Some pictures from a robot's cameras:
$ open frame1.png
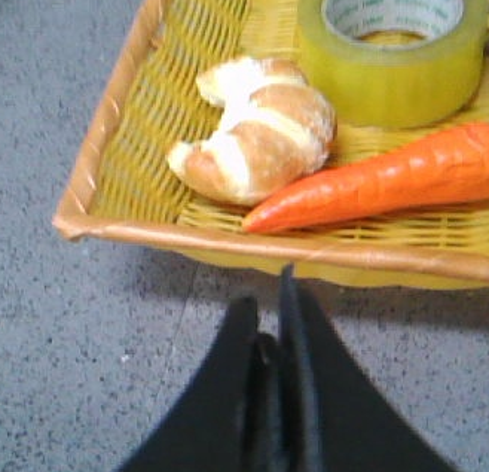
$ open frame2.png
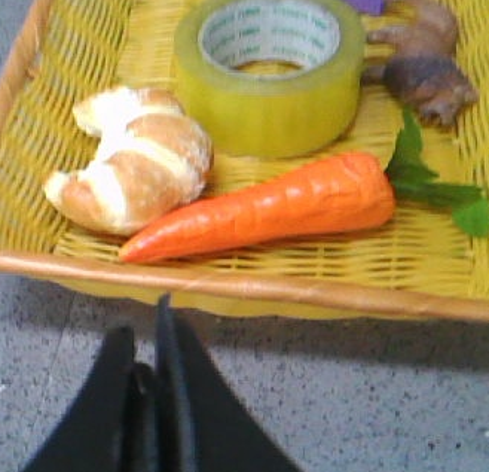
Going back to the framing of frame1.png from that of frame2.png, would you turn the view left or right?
Left
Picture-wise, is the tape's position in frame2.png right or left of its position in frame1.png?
Left
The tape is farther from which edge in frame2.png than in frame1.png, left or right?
Right
